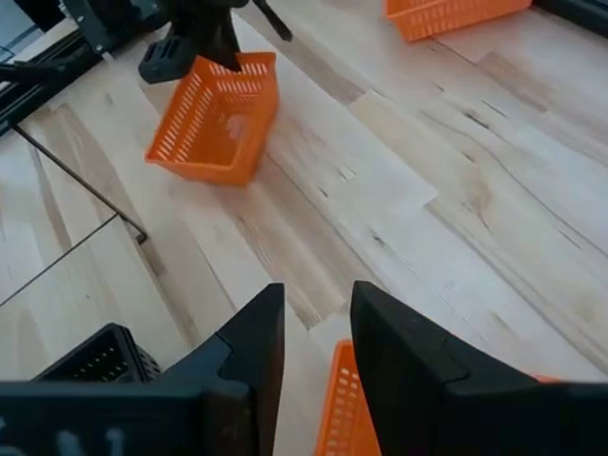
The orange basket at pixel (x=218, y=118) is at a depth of 52.4 centimeters.
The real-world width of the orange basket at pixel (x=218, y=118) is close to 11.9 centimeters.
